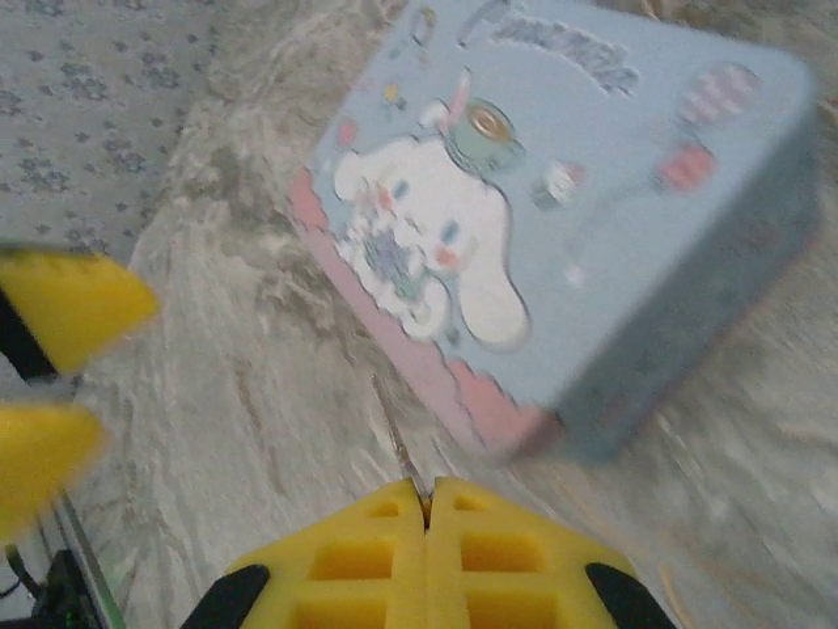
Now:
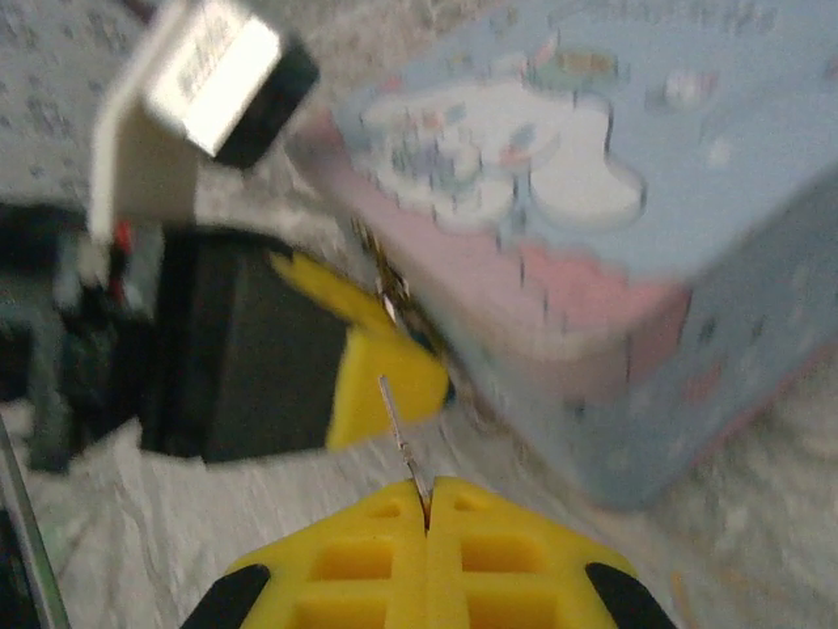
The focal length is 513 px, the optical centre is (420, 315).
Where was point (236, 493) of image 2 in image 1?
[261, 519]
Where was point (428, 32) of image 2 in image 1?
[381, 32]
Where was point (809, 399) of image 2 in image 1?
[780, 380]
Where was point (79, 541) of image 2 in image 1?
[134, 575]
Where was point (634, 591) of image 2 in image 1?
on the gripper
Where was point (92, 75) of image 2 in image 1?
[77, 126]
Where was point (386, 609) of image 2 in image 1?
on the gripper
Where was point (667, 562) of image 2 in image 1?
[655, 559]
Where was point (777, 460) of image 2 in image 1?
[752, 447]
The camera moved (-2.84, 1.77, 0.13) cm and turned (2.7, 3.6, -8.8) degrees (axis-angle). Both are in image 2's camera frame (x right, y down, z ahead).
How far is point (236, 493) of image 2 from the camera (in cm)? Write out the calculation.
In image 1: (261, 519)
Lens distortion: small
With the camera's turn undone = (261, 519) rotated by (-2.7, -3.6, 8.8) degrees = (189, 522)
Disparity in x = 189 - 236 = -47 px
Pixels from centre = 189 - 420 = -231 px
Depth = (focal length · move right - pixels from centre · move ahead) / disparity = (513 · (-2.84) - (-231) · 0.13) / (-47) = (-1456.92 - (-30.03)) / (-47) = -1426.89 / (-47) = 30.4 cm
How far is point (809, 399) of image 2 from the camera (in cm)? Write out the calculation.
In image 1: (780, 380)
Lens distortion: small
With the camera's turn undone = (780, 380) rotated by (-2.7, -3.6, 8.8) degrees = (722, 452)
Disparity in x = 722 - 809 = -87 px
Pixels from centre = 722 - 420 = 302 px
Depth = (focal length · move right - pixels from centre · move ahead) / disparity = (513 · (-2.84) - 302 · 0.13) / (-87) = (-1456.92 - 39.26) / (-87) = -1496.18 / (-87) = 17.2 cm
